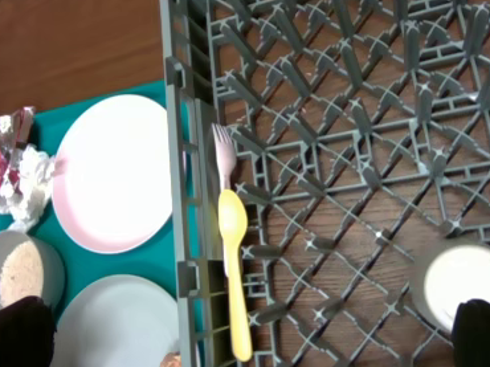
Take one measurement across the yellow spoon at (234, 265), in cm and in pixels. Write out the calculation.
Actual size ~ 15.2 cm
Edges: (231, 191), (238, 359)
Size in the image = sqrt((238 - 231)**2 + (359 - 191)**2) = 168 px
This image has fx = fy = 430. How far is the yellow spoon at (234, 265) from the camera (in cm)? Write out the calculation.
Depth = focal length * actual size / size in the image = 430 * 15.2 / 168 = 38.9 cm
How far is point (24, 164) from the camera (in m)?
0.52
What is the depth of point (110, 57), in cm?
56.7
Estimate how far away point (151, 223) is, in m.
0.48
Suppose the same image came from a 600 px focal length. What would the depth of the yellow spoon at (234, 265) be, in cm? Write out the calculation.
Depth = focal length * actual size / size in the image = 600 * 15.2 / 168 = 54.3 cm
